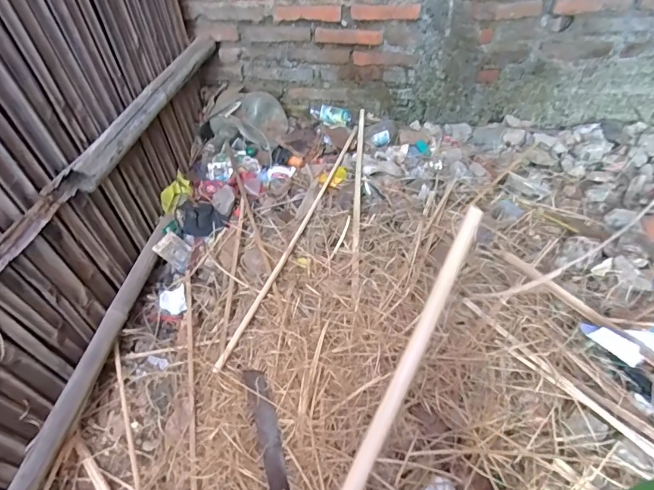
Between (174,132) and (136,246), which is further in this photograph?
(174,132)

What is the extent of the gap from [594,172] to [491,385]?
88.1cm

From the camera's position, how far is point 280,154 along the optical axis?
133.9cm

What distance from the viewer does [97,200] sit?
93.0 centimetres

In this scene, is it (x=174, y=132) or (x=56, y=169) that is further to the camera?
(x=174, y=132)

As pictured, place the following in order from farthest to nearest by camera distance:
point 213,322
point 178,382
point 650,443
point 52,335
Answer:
1. point 213,322
2. point 178,382
3. point 52,335
4. point 650,443

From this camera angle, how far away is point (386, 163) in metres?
1.325

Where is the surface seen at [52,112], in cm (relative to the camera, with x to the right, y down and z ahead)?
(-52.7, -25.6, 81.2)

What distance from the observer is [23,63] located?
0.744 metres

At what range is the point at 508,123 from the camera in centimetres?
142.9

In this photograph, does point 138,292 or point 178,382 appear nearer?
point 178,382

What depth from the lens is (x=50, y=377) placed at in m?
0.826

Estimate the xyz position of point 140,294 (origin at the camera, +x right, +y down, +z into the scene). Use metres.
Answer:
(-0.472, 0.125, 1.071)

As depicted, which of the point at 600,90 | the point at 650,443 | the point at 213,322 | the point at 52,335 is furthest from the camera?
the point at 600,90

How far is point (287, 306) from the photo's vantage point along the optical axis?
0.948 metres

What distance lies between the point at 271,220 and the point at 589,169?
3.322ft

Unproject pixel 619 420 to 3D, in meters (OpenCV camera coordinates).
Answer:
(0.536, 0.321, 0.774)

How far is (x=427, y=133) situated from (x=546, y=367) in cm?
86.7

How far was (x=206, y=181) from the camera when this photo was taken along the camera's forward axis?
1.276 meters

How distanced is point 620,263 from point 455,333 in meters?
0.476

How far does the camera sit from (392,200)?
1.200 m

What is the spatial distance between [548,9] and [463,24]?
25.3 cm

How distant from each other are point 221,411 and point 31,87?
2.301ft
